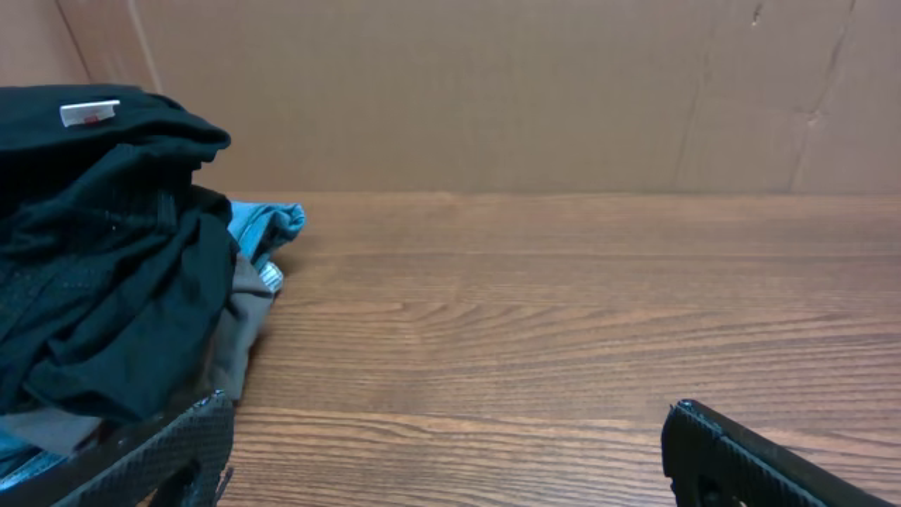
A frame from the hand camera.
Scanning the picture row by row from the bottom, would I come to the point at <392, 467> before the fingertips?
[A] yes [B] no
[A] yes
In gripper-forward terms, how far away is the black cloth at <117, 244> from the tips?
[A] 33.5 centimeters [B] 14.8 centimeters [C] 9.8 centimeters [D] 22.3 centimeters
[B] 14.8 centimeters
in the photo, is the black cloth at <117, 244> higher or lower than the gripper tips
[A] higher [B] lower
[A] higher
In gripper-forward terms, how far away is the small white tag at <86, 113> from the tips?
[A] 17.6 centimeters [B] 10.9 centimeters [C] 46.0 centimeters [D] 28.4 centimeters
[A] 17.6 centimeters
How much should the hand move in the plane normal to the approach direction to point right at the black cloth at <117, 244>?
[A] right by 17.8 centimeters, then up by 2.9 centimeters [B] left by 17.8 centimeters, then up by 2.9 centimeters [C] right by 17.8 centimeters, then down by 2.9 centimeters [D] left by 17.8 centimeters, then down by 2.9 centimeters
[D] left by 17.8 centimeters, then down by 2.9 centimeters
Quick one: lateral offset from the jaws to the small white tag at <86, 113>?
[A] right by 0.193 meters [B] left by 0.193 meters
[B] left by 0.193 meters
